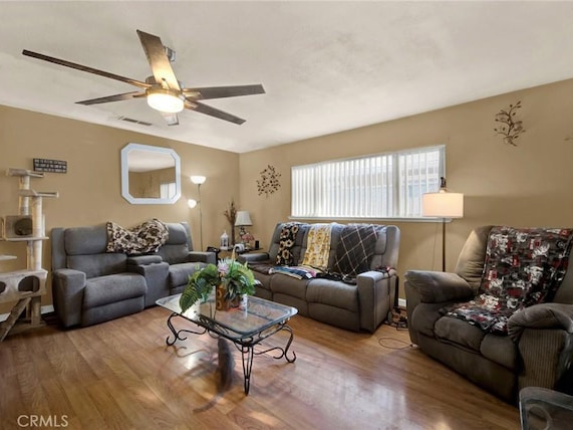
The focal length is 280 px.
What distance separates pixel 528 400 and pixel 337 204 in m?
3.13

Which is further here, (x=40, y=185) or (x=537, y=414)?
(x=40, y=185)

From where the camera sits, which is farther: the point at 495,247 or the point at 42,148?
the point at 42,148

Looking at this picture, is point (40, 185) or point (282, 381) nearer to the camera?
point (282, 381)

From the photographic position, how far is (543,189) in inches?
99.5

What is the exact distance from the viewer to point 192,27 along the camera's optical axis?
1.74m

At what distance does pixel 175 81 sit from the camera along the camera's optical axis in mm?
1805

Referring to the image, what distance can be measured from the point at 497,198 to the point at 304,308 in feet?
7.57

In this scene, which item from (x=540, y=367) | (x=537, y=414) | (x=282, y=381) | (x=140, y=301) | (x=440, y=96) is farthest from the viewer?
(x=140, y=301)

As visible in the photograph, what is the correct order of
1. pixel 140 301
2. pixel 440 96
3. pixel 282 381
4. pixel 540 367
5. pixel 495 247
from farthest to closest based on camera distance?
pixel 140 301 → pixel 440 96 → pixel 495 247 → pixel 282 381 → pixel 540 367

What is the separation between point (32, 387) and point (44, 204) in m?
2.18

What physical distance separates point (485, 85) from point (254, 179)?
3.65 meters

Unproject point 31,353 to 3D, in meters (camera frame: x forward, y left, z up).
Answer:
(2.39, 2.18, -1.18)

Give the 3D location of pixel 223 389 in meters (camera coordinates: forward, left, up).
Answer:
(1.89, 0.43, -1.19)

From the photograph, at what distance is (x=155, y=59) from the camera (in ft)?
5.19

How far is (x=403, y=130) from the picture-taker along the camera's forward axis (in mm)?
3392

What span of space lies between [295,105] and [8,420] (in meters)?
3.27

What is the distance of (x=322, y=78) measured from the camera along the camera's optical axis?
242 centimetres

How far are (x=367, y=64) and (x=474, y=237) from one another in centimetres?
185

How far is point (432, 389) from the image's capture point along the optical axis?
1.85 metres

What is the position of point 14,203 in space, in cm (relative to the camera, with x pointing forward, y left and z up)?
(310, 301, 13)

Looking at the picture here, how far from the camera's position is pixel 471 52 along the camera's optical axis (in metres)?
2.02

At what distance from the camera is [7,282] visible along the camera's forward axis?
107 inches
